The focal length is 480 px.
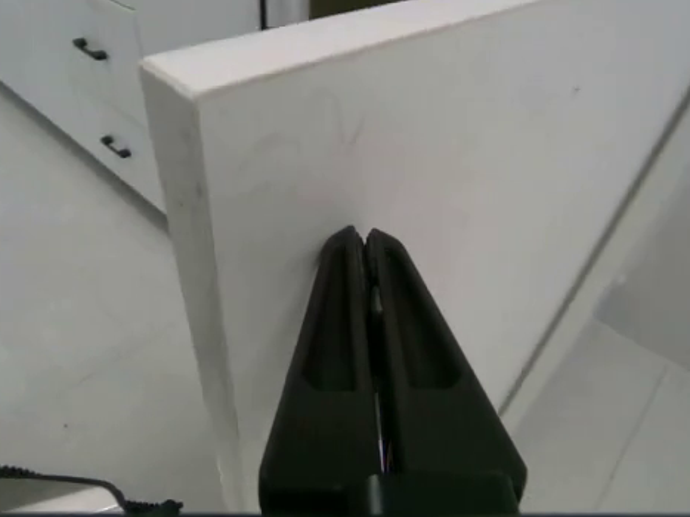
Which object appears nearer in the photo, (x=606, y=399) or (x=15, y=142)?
(x=606, y=399)

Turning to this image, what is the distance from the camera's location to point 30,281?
103.2 centimetres

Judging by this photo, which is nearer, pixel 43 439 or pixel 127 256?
pixel 43 439

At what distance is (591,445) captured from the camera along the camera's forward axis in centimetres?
83.1

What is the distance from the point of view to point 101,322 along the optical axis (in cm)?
96.3

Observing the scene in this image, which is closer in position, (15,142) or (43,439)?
(43,439)

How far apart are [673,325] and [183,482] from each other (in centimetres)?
94.7

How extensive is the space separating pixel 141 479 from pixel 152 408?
12.5cm

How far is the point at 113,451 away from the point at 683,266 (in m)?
1.045

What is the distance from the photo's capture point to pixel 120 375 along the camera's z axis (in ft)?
2.870

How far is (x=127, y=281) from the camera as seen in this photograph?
1.048 metres

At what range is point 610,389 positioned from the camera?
2.987ft

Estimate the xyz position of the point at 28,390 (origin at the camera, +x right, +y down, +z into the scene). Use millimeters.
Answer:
(-552, 232, 831)

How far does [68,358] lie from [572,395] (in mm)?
944

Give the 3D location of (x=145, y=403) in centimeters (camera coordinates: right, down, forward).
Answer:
(-34.7, 25.6, 83.7)

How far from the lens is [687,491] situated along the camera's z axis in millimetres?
768

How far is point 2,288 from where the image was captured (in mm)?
1011

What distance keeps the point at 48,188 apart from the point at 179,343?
2.289 ft

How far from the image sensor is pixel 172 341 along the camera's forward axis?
934 mm

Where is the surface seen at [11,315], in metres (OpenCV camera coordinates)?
(-0.674, 0.116, 0.959)

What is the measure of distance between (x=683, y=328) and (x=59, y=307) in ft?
4.099
